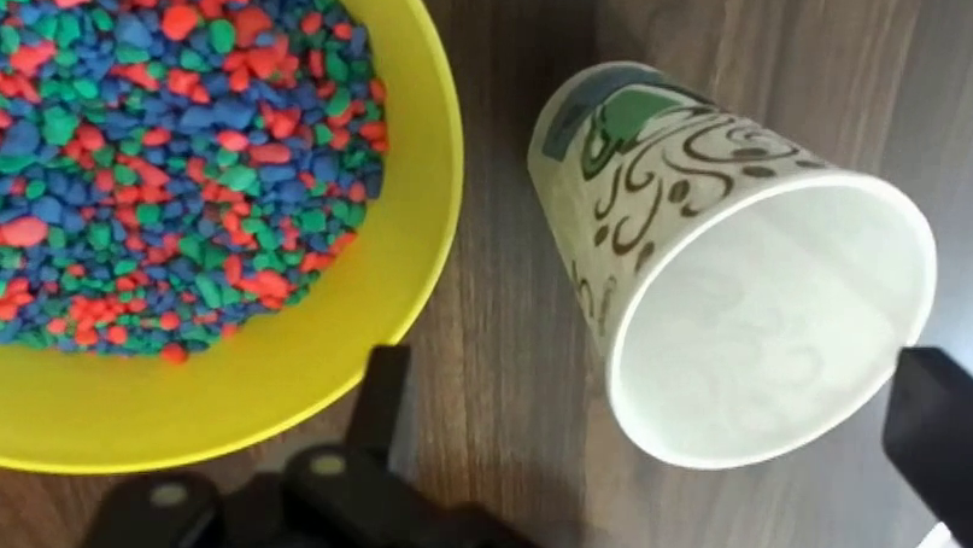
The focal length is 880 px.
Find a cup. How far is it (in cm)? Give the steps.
Position in the image: (748, 252)
Edge pixels: (627, 435), (775, 132)
Apparent span = sqrt((775 - 627)^2 + (435 - 132)^2) = 337 px
Physical span: about 8.6 cm
Depth = focal length * physical span / apparent span = 880 * 8.6 / 337 = 22.5 cm
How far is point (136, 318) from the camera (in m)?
0.256
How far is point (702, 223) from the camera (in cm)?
19.7
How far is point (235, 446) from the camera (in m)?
0.259
